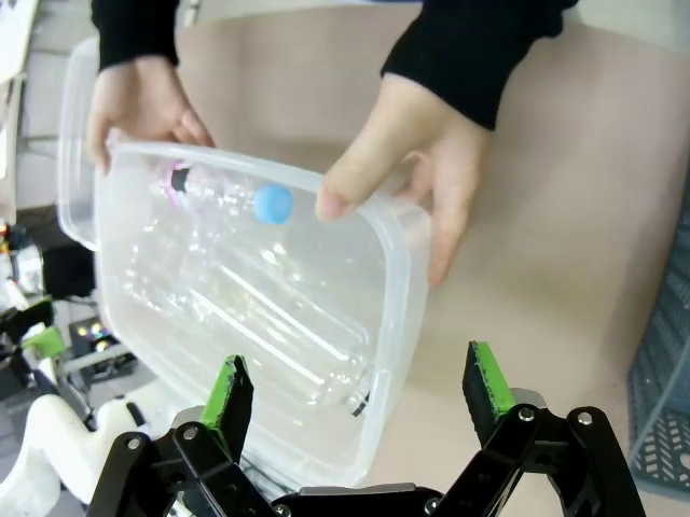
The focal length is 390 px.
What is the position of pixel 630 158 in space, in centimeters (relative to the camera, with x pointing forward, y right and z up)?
(25.7, 23.2, 8.9)

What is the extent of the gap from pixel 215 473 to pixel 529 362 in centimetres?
32.5

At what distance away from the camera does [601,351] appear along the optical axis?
11.62 inches

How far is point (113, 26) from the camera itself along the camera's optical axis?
0.791 ft

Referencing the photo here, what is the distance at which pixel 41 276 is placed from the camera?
99.0 centimetres

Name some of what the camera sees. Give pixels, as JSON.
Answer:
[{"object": "blue cap", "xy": [272, 201]}]

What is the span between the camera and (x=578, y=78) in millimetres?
265

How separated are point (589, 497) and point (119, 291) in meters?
0.422

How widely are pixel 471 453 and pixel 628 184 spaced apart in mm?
307

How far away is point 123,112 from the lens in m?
0.276

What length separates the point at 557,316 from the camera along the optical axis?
313 millimetres

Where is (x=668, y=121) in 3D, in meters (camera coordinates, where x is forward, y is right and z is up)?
(0.230, 0.265, 0.121)

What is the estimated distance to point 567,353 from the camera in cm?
31.2

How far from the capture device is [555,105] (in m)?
0.282

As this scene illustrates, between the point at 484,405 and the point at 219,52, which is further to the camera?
the point at 219,52

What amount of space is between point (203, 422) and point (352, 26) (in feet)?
1.311

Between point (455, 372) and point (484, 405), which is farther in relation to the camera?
point (455, 372)

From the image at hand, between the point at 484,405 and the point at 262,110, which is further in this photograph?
the point at 262,110
